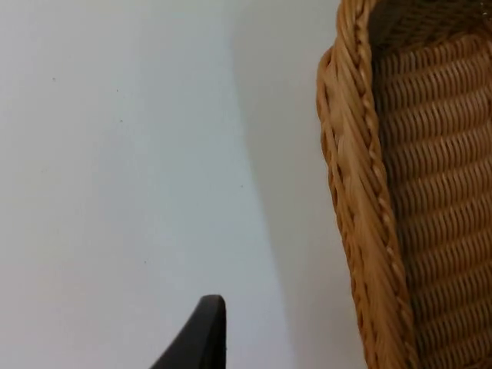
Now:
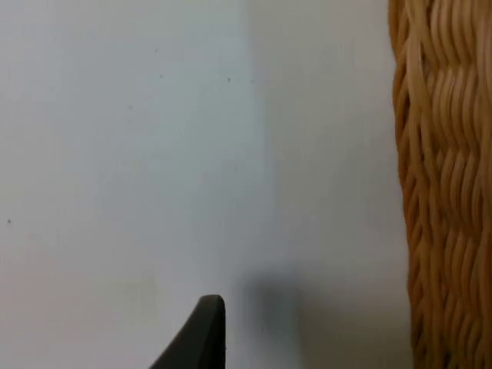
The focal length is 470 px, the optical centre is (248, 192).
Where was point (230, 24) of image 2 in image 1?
[244, 152]
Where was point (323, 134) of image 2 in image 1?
[297, 202]
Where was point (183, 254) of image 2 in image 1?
[227, 270]
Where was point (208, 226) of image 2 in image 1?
[239, 255]
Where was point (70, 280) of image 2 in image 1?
[174, 284]
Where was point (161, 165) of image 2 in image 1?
[214, 224]
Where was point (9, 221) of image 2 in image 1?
[146, 255]
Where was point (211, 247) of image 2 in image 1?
[242, 266]
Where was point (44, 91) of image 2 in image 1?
[161, 193]
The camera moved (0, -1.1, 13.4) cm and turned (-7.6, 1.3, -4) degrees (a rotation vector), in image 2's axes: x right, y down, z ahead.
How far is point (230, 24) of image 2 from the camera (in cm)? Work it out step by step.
Same point in image 1: (244, 152)
Lens distortion: small
With the camera's turn undone = (244, 152) rotated by (7.6, -1.3, 4) degrees = (238, 88)
Disparity in y = 88 − 24 = 64 px
Pixels from centre = 88 − 192 = -104 px
Depth = (focal length × move down − pixels from centre × move ahead) / disparity = (470 × (-1.1) − (-104) × 13.4) / 64 = (-517 − (-1393.6)) / 64 = 876.6 / 64 = 13.7 cm
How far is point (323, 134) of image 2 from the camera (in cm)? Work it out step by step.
Same point in image 1: (297, 202)
Lens distortion: small
With the camera's turn undone = (297, 202) rotated by (7.6, -1.3, 4) degrees = (288, 143)
Disparity in x = 288 − 323 = -35 px
Pixels from centre = 288 − 248 = 40 px
Depth = (focal length × move right − pixels from centre × move ahead) / disparity = (470 × 0 − 40 × 13.4) / (-35) = (0 − 536) / (-35) = -536 / (-35) = 15.3 cm
